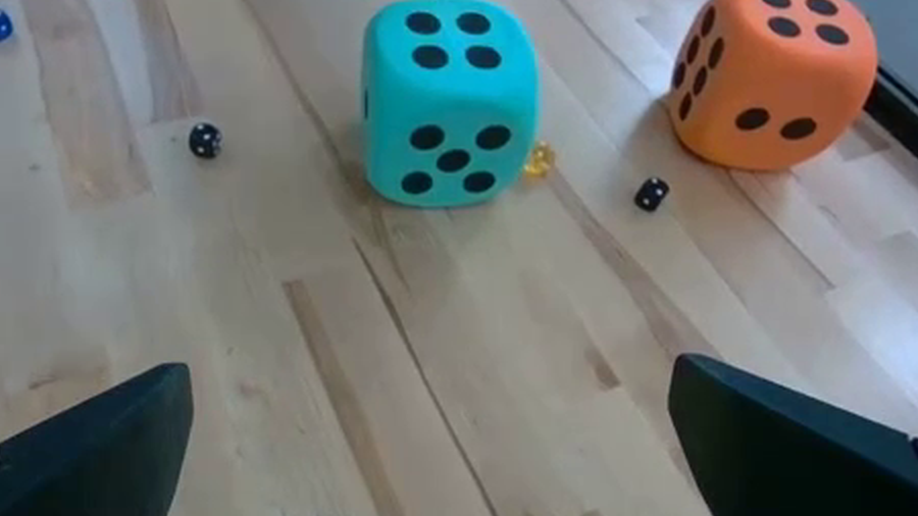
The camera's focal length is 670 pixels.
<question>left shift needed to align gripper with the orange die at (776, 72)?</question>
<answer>No.</answer>
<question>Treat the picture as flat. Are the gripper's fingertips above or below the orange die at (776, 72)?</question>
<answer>Below.</answer>
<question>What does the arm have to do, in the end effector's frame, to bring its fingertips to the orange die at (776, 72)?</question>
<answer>Right 0.191 metres, then up 0.038 metres, then forward 0.262 metres.</answer>
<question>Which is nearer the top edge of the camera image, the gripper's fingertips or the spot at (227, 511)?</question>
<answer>The gripper's fingertips.</answer>
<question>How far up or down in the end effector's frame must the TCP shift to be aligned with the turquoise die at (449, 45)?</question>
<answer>Up 0.051 metres.</answer>
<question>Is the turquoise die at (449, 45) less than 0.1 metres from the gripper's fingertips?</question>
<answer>No.</answer>
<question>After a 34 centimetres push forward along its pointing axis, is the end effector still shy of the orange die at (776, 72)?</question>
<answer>No.</answer>
